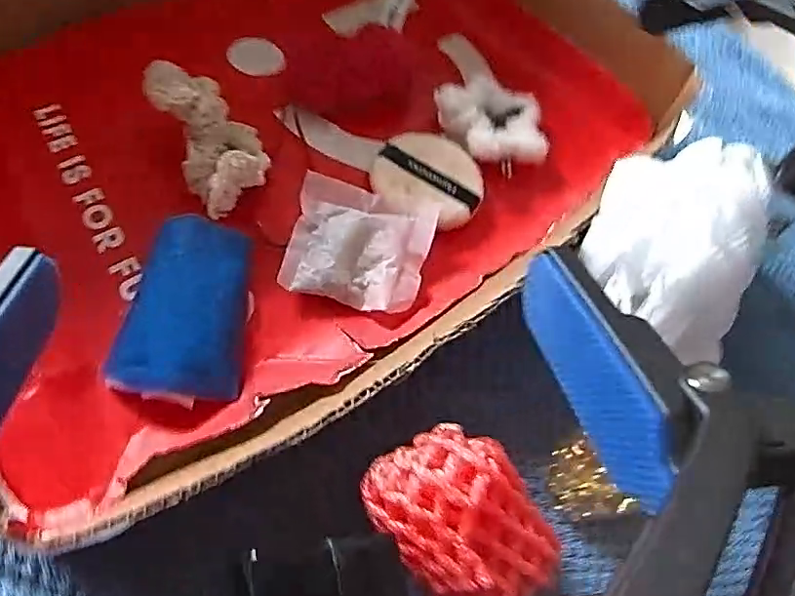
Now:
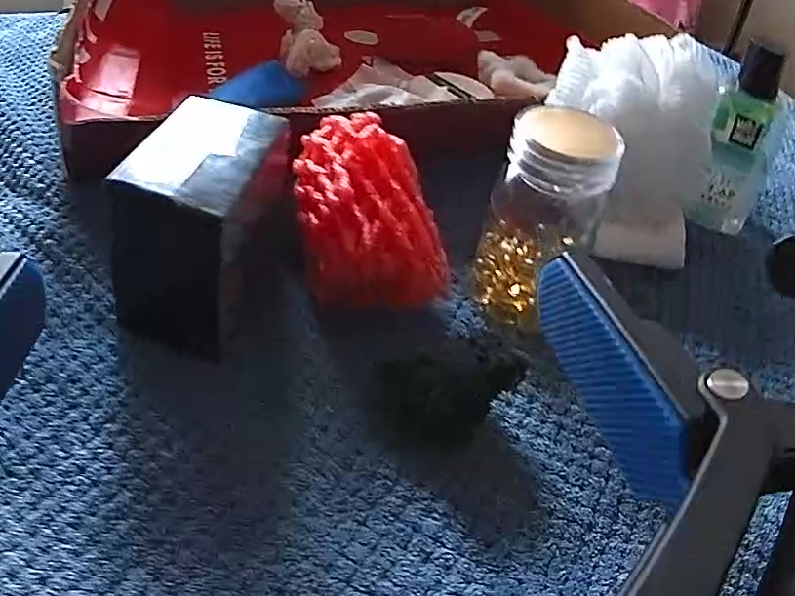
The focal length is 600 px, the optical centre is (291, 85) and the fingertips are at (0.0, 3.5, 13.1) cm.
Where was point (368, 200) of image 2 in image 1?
[496, 557]
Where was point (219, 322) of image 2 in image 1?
out of view
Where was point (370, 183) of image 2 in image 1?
[493, 539]
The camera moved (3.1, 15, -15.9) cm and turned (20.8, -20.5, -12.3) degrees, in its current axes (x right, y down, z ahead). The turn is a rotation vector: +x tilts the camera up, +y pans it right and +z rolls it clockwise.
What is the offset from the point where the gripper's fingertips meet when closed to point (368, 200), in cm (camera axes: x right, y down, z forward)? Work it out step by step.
Same point in image 1: (496, 557)
Lens distortion: too large to triangulate
Depth by eye: about 20.7 cm
Right of the camera = (x - centre x) * depth / focal length = (368 - 291) * 20.7 / 600 = 2.7 cm
Down from the camera = (y - centre y) * depth / focal length = (200 - 85) * 20.7 / 600 = 4.0 cm
From the fingertips = (right, down, depth) - fingertips = (2.7, 4.0, 20.7) - (0.0, 3.5, 13.1) = (2.7, 0.5, 7.6) cm
Is that point where the fingertips would close? no
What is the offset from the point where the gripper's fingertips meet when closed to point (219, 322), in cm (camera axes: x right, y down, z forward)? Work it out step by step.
Same point in image 1: out of view, so can't triangulate
Depth by eye: about 18.4 cm
Right of the camera: about -2.3 cm
Down from the camera: about 7.7 cm
From the fingertips = (right, down, depth) - fingertips = (-2.3, 7.7, 18.4) - (0.0, 3.5, 13.1) = (-2.3, 4.2, 5.3) cm
Is that point where the fingertips would close? no
